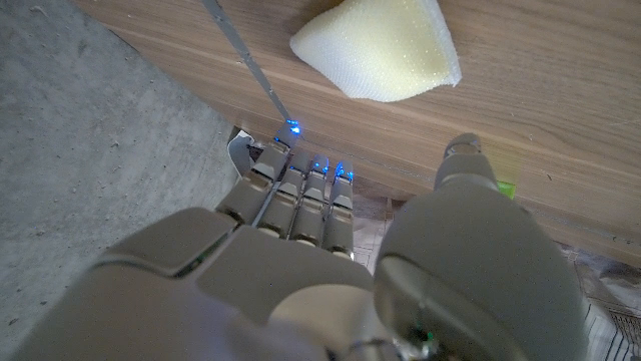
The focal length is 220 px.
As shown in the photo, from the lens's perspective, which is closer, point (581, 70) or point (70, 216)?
point (581, 70)

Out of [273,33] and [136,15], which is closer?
[273,33]

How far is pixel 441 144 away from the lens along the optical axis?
289 mm

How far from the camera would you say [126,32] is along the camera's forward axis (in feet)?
0.932

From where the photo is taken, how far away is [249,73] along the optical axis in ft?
0.915

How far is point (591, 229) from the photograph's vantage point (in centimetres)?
42.6

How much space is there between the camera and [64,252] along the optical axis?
334mm

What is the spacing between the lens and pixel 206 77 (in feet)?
1.111

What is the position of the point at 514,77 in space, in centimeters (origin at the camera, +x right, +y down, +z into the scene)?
(12.6, -6.7, 14.8)

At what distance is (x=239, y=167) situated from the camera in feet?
2.228

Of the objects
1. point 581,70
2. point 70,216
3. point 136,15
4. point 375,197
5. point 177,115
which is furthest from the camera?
point 375,197

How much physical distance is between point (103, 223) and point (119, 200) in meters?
0.040

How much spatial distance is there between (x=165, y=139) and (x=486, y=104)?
519mm

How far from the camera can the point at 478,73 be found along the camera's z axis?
0.156 metres

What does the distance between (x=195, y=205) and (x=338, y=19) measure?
0.602 meters

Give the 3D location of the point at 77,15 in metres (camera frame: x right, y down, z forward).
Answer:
(-0.297, -0.192, 0.270)

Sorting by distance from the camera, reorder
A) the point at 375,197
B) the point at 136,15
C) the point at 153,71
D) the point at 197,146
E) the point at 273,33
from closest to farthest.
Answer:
1. the point at 273,33
2. the point at 136,15
3. the point at 153,71
4. the point at 197,146
5. the point at 375,197

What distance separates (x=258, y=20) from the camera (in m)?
0.179

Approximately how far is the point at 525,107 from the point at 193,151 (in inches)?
23.00

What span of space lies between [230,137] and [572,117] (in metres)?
0.673

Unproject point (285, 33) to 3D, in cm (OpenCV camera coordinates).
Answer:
(-3.2, -11.7, 18.4)

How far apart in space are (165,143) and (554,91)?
558mm
